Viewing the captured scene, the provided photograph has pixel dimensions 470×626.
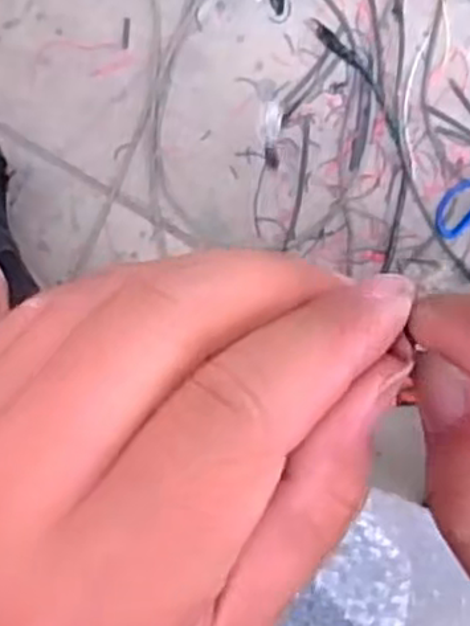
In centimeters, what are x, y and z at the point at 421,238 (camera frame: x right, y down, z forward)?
(15.6, -6.2, 72.5)

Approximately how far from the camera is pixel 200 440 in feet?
0.45

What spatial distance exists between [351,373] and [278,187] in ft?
1.91

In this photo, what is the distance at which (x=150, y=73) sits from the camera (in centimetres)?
70.8

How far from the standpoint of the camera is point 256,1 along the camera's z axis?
0.70 m

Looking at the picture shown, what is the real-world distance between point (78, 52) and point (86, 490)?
0.63 metres

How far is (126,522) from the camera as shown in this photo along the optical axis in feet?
0.44

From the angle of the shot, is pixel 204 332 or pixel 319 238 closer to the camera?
pixel 204 332

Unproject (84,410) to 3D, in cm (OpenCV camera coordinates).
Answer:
(-2.4, 1.5, 13.8)

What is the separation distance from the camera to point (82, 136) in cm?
71.4

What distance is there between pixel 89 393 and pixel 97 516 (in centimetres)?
1.9

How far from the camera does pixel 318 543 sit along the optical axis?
16.5 centimetres

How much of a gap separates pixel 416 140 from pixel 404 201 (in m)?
0.05

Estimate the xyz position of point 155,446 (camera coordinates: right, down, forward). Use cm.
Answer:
(-1.2, 2.1, 13.7)

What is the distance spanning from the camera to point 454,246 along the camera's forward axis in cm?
72.0

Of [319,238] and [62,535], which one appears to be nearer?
[62,535]

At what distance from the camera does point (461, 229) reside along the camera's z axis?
2.357 ft

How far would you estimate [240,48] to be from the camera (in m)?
0.71

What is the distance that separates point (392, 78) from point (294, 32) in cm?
8.9

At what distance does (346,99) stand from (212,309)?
0.60m
